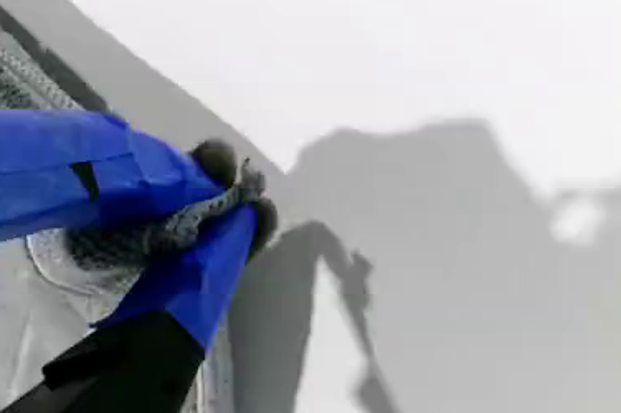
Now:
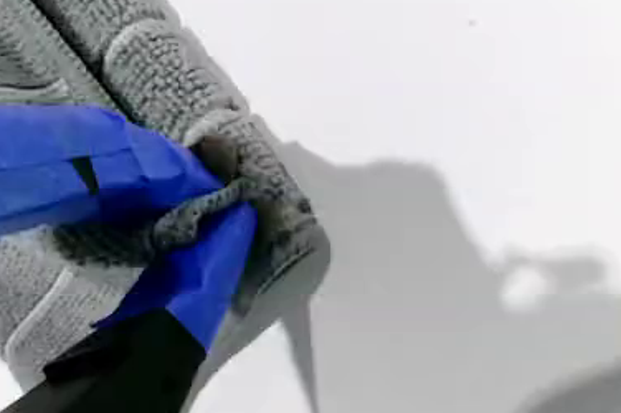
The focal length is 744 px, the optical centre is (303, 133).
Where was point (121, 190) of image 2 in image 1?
on the gripper
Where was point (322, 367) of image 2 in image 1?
out of view
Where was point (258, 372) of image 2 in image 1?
out of view
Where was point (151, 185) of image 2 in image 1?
on the gripper
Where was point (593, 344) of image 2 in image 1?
out of view
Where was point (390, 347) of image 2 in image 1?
out of view
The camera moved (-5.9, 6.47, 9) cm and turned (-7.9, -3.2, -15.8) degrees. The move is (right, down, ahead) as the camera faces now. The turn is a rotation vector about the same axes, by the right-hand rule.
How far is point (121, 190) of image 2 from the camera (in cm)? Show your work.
Same point in image 1: it moves with the camera, so can't triangulate
Estimated depth ≈ 10.8 cm
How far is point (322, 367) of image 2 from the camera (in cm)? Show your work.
Same point in image 1: out of view, so can't triangulate
Estimated depth ≈ 16.3 cm
